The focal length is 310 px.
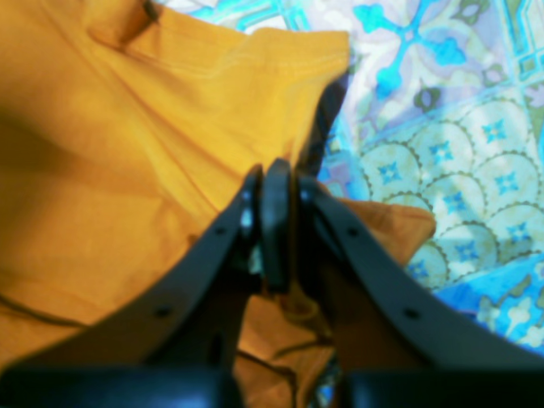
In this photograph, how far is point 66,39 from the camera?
0.14 m

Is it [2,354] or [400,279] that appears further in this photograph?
[2,354]

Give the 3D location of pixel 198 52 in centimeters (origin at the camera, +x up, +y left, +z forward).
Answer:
(6.9, 3.4, 14.3)

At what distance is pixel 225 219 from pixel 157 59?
0.318 ft

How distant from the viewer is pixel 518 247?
0.16 metres

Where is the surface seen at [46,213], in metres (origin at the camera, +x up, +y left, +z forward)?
(-0.005, 0.111, 0.157)

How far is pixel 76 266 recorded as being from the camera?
16.0 centimetres

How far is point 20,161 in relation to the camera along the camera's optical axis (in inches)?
6.07

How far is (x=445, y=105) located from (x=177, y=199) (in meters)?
0.14

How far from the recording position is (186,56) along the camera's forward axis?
0.14 m

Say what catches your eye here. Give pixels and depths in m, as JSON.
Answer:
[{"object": "shirt", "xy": [63, 142], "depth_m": 0.149}, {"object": "bench cover", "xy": [517, 142], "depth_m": 0.157}]

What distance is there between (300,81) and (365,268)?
96mm

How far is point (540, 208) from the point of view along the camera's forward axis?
161 mm

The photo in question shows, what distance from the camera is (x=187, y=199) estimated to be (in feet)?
0.48

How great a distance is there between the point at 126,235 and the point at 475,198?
0.18m

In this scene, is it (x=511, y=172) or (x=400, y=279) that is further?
(x=511, y=172)

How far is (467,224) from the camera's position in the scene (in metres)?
0.16

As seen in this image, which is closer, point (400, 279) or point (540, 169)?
point (400, 279)
